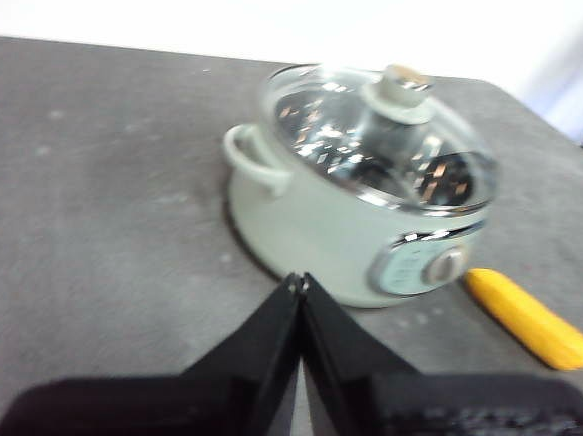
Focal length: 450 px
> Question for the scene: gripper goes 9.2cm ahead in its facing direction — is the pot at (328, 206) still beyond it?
Yes.
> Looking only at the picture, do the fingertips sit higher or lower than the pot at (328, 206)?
Lower.
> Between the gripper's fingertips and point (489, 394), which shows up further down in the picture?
Point (489, 394).
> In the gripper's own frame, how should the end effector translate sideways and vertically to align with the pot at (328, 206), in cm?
Right 2cm, then down 6cm.
